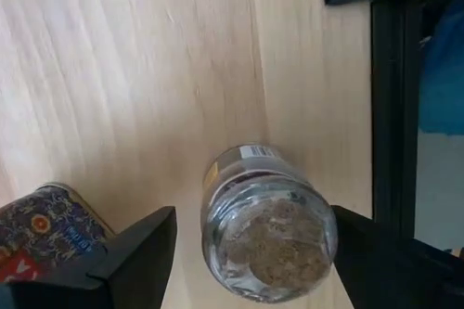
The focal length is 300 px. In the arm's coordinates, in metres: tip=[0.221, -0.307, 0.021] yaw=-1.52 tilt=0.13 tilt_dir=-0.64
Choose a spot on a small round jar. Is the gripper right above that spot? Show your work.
Small round jar: pixel (268, 236)
Going straight down, the gripper lands at: (247, 222)
Error right in the picture ≈ 0.001 m
Error up in the picture ≈ 0.008 m, ignoring height (the point only appears below the landing spot because of the viewpoint)
Picture right, in the arm's axes = (cos(yaw), sin(yaw)) = (cos(-1.52), sin(-1.52)) = (0.051, -0.999)
Picture up, in the arm's axes = (-sin(yaw), cos(yaw)) = (0.999, 0.051)
Move = error right · picture right + error up · picture up = 0.001 · (0.051, -0.999) + 0.008 · (0.999, 0.051) = (0.008, -0.001) m
New position = tip + move = (0.221, -0.307) + (0.008, -0.001) = (0.229, -0.308) m
Distance to move = √(0.008² + (-0.001)²) = 0.008 m
Lined up (within 0.02 m)? 0.008 < 0.02, so yes
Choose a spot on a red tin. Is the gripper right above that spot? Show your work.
Red tin: pixel (13, 243)
Going straight down, the gripper lands at: (247, 222)
Error right in the picture ≈ -0.077 m
Error up in the picture ≈ 0.000 m
Picture right, in the arm's axes = (cos(yaw), sin(yaw)) = (cos(-1.52), sin(-1.52)) = (0.051, -0.999)
Picture up, in the arm's axes = (-sin(yaw), cos(yaw)) = (0.999, 0.051)
Move = error right · picture right + error up · picture up = -0.077 · (0.051, -0.999) + 0.000 · (0.999, 0.051) = (-0.004, 0.077) m
New position = tip + move = (0.221, -0.307) + (-0.004, 0.077) = (0.217, -0.230) m
Distance to move = √((-0.004)² + 0.077²) = 0.077 m
Lined up (within 0.02 m)? 0.077 ≥ 0.02, so no
